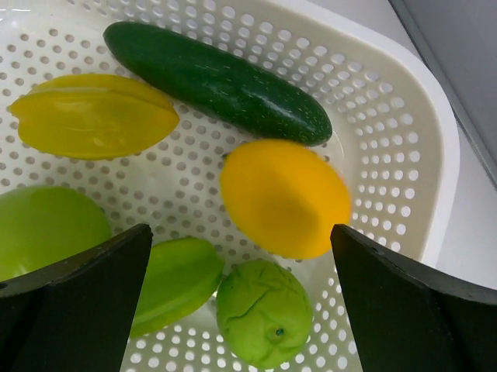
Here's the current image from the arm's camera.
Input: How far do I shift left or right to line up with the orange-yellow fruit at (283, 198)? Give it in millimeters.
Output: Probably 25 millimeters to the right.
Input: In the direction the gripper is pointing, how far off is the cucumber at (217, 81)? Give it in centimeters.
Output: The cucumber at (217, 81) is 9.4 centimeters ahead.
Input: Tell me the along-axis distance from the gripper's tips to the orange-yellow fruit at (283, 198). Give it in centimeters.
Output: About 3.4 centimeters along the axis.
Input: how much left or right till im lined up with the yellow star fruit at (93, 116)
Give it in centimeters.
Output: 8.6 centimeters to the left.
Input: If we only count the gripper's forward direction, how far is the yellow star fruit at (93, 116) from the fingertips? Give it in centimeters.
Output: About 6.5 centimeters along the axis.
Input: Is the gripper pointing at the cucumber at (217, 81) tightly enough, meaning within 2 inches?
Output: yes
